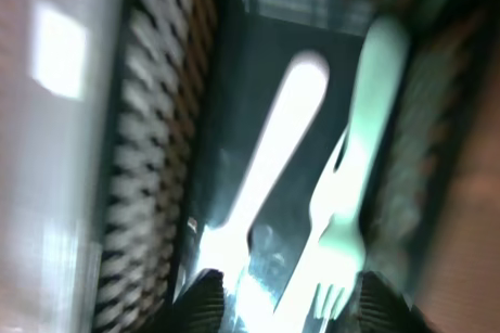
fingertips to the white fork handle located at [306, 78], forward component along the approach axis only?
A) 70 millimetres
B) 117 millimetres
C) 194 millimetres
B) 117 millimetres
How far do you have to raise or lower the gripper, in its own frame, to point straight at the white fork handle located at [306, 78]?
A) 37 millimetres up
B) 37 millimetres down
A) 37 millimetres up
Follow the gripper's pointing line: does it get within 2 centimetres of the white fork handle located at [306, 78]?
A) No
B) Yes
A) No
